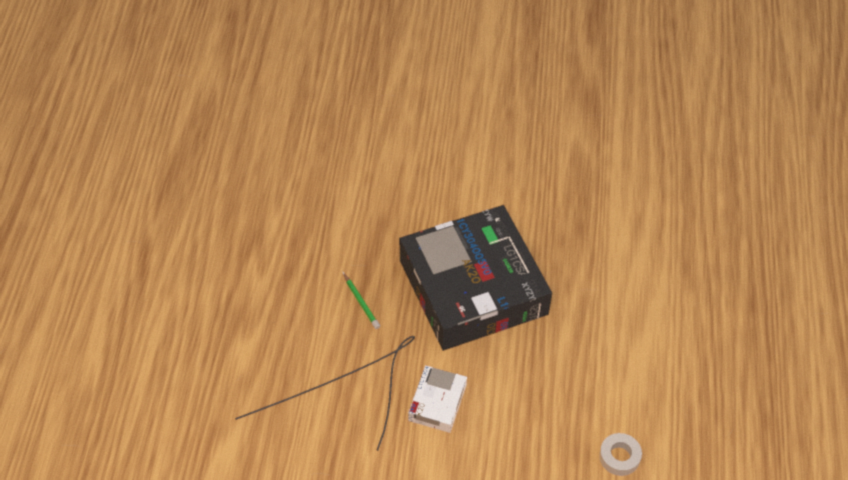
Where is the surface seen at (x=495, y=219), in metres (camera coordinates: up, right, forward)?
(0.034, 0.117, 2.126)

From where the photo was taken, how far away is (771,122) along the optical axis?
92.31 inches

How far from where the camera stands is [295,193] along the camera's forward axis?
7.335ft

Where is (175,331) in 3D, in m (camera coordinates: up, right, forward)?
(-0.146, -0.396, 2.070)

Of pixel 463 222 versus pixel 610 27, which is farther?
pixel 610 27

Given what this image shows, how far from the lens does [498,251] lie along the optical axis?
2.088 m

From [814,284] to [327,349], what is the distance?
0.807 meters

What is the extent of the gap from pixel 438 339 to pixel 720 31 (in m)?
0.884

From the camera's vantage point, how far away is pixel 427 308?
6.770ft

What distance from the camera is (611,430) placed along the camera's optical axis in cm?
197.6

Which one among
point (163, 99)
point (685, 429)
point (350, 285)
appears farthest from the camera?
point (163, 99)

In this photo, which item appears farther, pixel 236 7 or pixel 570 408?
pixel 236 7

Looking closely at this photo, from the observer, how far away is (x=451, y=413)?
195.9 cm

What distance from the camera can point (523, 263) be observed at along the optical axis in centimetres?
207.5

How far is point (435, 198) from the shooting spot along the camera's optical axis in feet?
7.327

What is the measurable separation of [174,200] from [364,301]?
392 millimetres

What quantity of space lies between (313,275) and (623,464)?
0.591 m

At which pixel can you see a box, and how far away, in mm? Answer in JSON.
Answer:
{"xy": [437, 399], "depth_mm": 1973}
